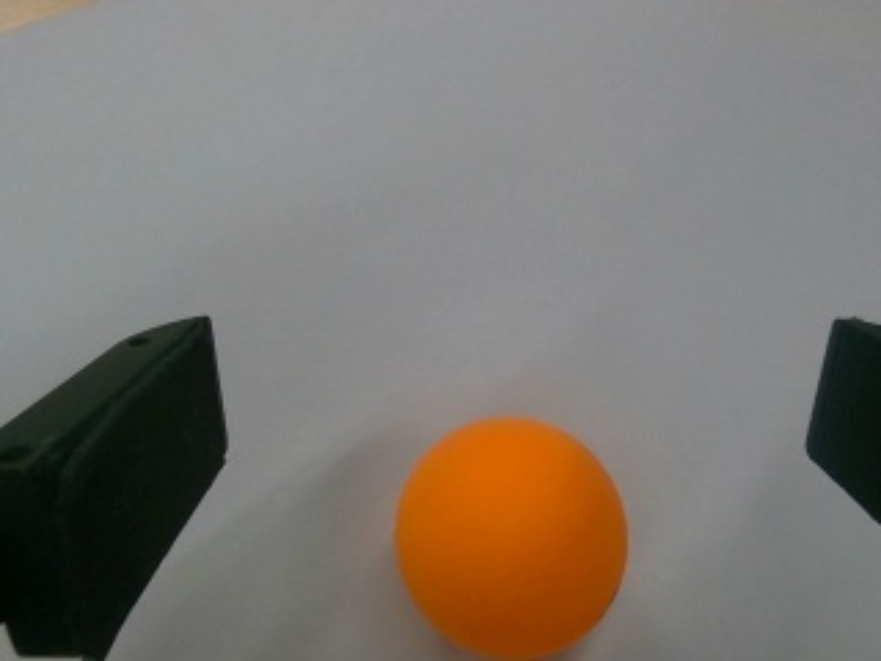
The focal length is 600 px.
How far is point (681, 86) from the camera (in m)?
0.216
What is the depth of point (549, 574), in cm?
9.0
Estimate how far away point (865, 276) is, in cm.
17.5
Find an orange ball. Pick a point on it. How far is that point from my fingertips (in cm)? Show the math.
Where the fingertips would meet: pixel (504, 341), depth ~ 11.2 cm
Orange ball: pixel (510, 519), depth ~ 9.1 cm
Forward = object depth - fingertip depth = 9.1 - 11.2 = -2.1 cm
Right of the fingertips ~ -0.1 cm
Down from the fingertips ~ 2.7 cm
Total distance = sqrt(forward**2 + right**2 + down**2) = sqrt((-2.1)**2 + (-0.1)**2 + 2.7**2) = 3.4 cm
